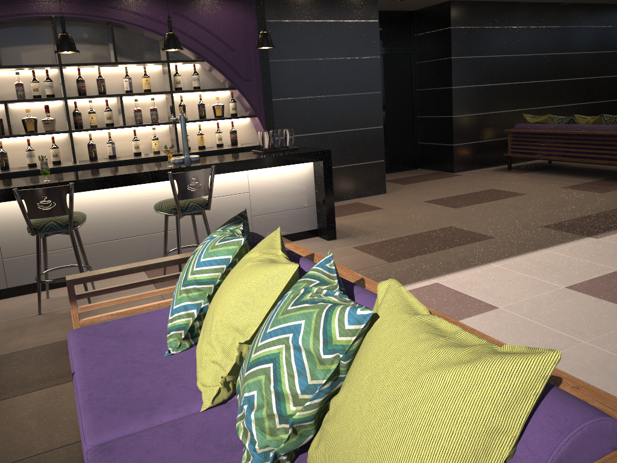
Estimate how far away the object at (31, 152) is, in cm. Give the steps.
Opposite edges: (27, 138), (32, 167)
True span ≈ 30.6 cm
Span in the image = √((32 - 27)² + (167 - 138)²) = 29 px
Focal length ≈ 530 px
Depth = focal length · true span / span in the image = 530 · 30.6 / 29 = 559.2 cm
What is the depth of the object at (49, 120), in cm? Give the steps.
Opposite edges: (47, 104), (48, 132)
True span ≈ 29.3 cm
Span in the image = √((48 - 47)² + (132 - 104)²) = 28 px
Depth = focal length · true span / span in the image = 530 · 29.3 / 28 = 554.6 cm
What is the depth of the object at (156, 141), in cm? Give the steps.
Opposite edges: (153, 126), (156, 153)
True span ≈ 31.1 cm
Span in the image = √((156 - 153)² + (153 - 126)²) = 27 px
Depth = focal length · true span / span in the image = 530 · 31.1 / 27 = 610.5 cm
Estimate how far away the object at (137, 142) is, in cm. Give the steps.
Opposite edges: (134, 129), (137, 155)
True span ≈ 30.1 cm
Span in the image = √((137 - 134)² + (155 - 129)²) = 26 px
Depth = focal length · true span / span in the image = 530 · 30.1 / 26 = 613.6 cm
